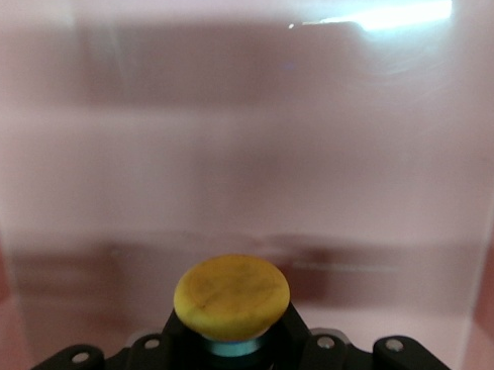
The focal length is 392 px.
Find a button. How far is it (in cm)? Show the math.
Position in the image: (231, 298)
Opposite edges: (174, 299), (290, 299)
Size in the image = 290 - 174 = 116 px
Real size ≈ 3.9 cm
Distance = focal length × real size / size in the image = 392 × 3.9 / 116 = 13.2 cm
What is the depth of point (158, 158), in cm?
16.7
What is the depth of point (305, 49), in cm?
14.6
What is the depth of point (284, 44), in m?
0.147
